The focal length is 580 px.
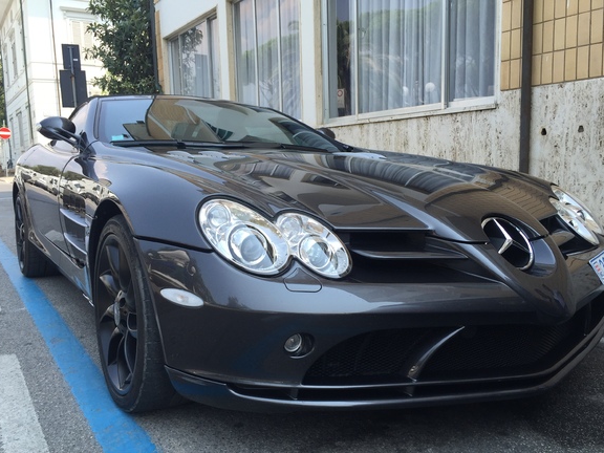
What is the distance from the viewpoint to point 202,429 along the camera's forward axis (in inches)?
80.5

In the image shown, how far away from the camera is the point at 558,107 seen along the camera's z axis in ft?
17.7

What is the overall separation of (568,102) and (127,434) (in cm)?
487

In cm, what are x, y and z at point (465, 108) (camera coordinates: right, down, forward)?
(178, -129, 628)

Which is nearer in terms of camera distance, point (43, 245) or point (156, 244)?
point (156, 244)

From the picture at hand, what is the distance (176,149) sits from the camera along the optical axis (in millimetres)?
2752

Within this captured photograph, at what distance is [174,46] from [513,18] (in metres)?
9.89

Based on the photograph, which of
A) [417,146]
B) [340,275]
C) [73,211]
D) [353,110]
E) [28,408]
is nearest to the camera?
[340,275]

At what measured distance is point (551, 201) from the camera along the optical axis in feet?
8.20

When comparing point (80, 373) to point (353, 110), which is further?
point (353, 110)

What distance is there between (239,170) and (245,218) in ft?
1.45

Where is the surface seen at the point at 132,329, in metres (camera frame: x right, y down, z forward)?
(-0.61, 0.37, 2.09)

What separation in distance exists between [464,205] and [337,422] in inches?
35.3

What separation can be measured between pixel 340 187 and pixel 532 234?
27.2 inches

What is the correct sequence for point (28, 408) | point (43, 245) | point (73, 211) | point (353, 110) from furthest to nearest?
point (353, 110) → point (43, 245) → point (73, 211) → point (28, 408)

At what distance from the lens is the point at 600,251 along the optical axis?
7.57 feet

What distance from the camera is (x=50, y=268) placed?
458cm

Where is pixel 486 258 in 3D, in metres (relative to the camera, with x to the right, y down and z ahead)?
(0.57, 0.10, 1.79)

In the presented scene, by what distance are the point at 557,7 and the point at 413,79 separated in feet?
7.03

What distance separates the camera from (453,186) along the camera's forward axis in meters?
2.22

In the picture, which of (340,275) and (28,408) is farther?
(28,408)

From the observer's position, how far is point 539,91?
18.3ft

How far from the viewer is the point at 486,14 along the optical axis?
20.4ft
